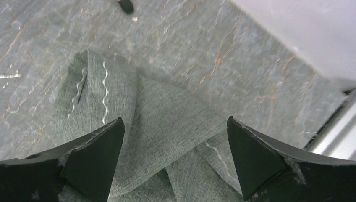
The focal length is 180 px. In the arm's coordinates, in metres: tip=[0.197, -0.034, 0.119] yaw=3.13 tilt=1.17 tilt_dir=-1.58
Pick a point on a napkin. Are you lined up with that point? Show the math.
Napkin: pixel (164, 134)
Where the gripper would land if it went straight down: (175, 133)
Error right in the image ≈ -0.016 m
Error up in the image ≈ -0.001 m
Image right, in the arm's axes = (cos(yaw), sin(yaw)) = (cos(3.13), sin(3.13)) = (-1.000, 0.012)
Image up, in the arm's axes = (-sin(yaw), cos(yaw)) = (-0.012, -1.000)
Move = error right × image right + error up × image up = -0.016 × (-1.000, 0.012) + (-0.001) × (-0.012, -1.000) = (0.016, 0.001) m
Goal = tip + move = (0.197, -0.034) + (0.016, 0.001) = (0.213, -0.033) m
Distance to move = √(0.016² + 0.001²) = 0.016 m
Lined up (within 0.02 m)? 0.016 < 0.02, so yes
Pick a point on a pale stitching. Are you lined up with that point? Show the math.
Pale stitching: pixel (106, 91)
Where the gripper would land if it went straight down: (175, 133)
Error right in the image ≈ -0.090 m
Error up in the image ≈ 0.052 m
Image right, in the arm's axes = (cos(yaw), sin(yaw)) = (cos(3.13), sin(3.13)) = (-1.000, 0.012)
Image up, in the arm's axes = (-sin(yaw), cos(yaw)) = (-0.012, -1.000)
Move = error right × image right + error up × image up = -0.090 × (-1.000, 0.012) + 0.052 × (-0.012, -1.000) = (0.089, -0.053) m
Goal = tip + move = (0.197, -0.034) + (0.089, -0.053) = (0.286, -0.087) m
Distance to move = √(0.089² + (-0.053)²) = 0.104 m
Lined up (within 0.02 m)? 0.104 ≥ 0.02, so no
